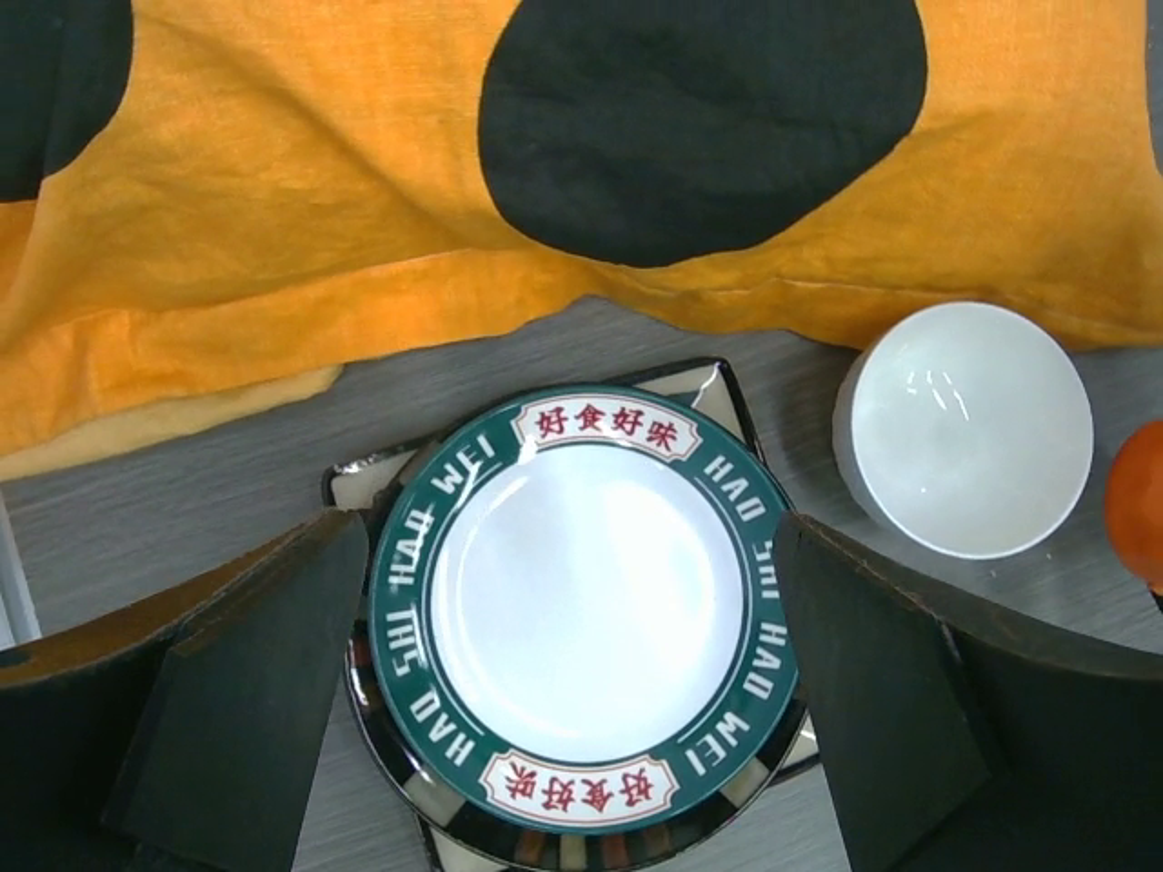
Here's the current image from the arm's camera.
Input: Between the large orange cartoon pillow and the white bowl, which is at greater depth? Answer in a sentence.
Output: The white bowl is further away.
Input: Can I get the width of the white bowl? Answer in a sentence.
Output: That'd be about 0.121 m.
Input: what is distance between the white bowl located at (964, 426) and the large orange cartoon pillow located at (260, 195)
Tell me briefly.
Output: About 0.344 m apart.
